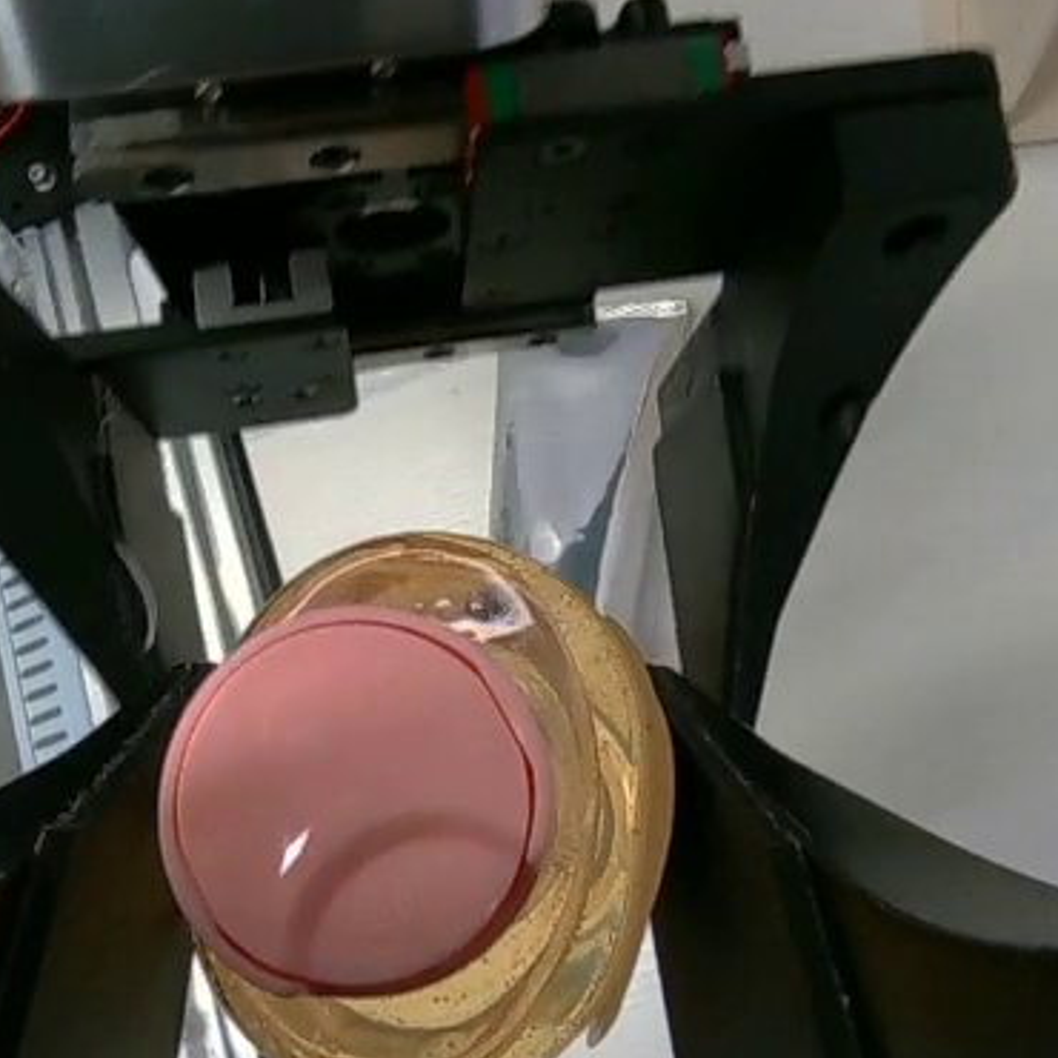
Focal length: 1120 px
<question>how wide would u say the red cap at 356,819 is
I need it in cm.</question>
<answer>Around 3.4 cm across.</answer>
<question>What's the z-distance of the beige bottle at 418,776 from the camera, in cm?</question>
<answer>9.7 cm from the camera.</answer>
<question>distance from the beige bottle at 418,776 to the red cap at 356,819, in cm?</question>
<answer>Around 0.6 cm, point to point.</answer>
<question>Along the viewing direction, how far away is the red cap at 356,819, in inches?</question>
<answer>Roughly 3.8 in from the viewpoint.</answer>
